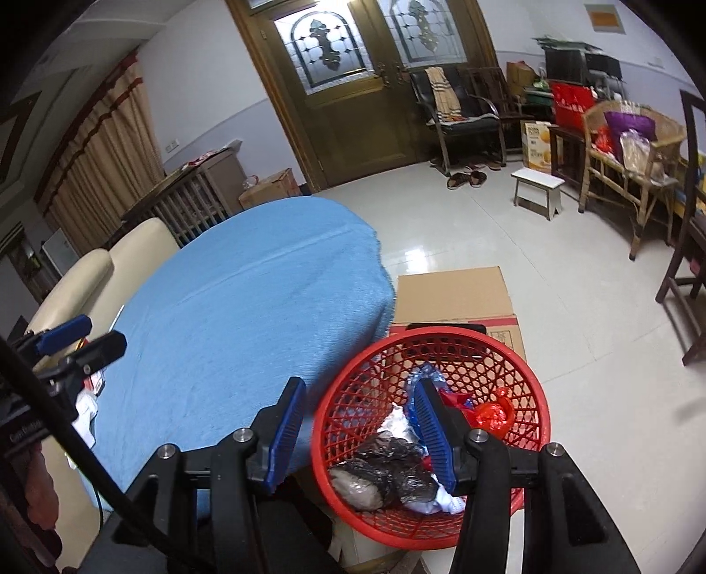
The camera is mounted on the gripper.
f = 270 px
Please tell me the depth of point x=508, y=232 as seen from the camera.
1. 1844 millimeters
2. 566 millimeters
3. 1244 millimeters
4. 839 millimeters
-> 3
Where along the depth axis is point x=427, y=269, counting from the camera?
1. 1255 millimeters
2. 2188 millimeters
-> 1
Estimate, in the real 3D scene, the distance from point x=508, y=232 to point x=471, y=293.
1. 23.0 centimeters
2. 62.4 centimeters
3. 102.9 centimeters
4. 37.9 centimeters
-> 3
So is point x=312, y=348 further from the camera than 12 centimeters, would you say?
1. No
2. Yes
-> 2
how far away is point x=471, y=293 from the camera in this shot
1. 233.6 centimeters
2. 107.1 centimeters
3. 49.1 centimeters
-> 3
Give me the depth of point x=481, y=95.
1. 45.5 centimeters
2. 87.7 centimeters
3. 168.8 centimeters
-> 3
